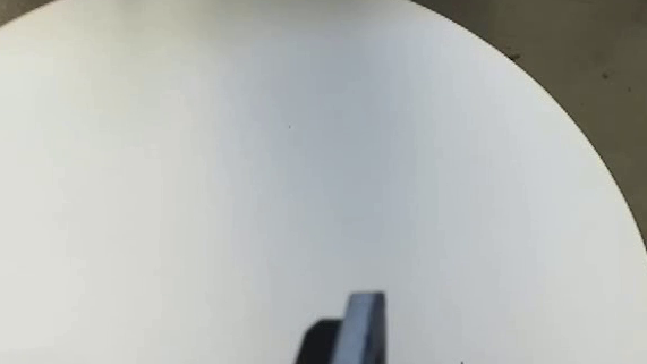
Question: How far does the camera sit from the round white table @ (214, 196)?
Options: 12 cm | 45 cm | 24 cm | 85 cm
Answer: 85 cm

Question: How far does the camera sit from the spot at pixel (43, 243)?
Options: 178 cm | 57 cm | 122 cm | 84 cm
Answer: 84 cm

Question: How far does the camera sit from the spot at pixel (528, 185)?
Options: 44 cm | 87 cm
Answer: 87 cm

Question: How far does the camera sit from the spot at pixel (377, 95)?
Options: 86 cm | 58 cm
Answer: 86 cm

Question: How far does the camera sit from the spot at pixel (288, 197)?
Options: 52 cm | 225 cm | 85 cm | 139 cm
Answer: 85 cm

Question: How far does the camera sit from the spot at pixel (396, 352)?
Options: 52 cm | 86 cm | 31 cm
Answer: 86 cm

Question: Determine the distance from the spot at pixel (264, 96) to the round white table @ (214, 196).
Options: 11 cm | 23 cm
Answer: 11 cm

Question: Compute the depth of the spot at pixel (264, 96) in camera coordinates.
Options: 53 cm | 85 cm
Answer: 85 cm

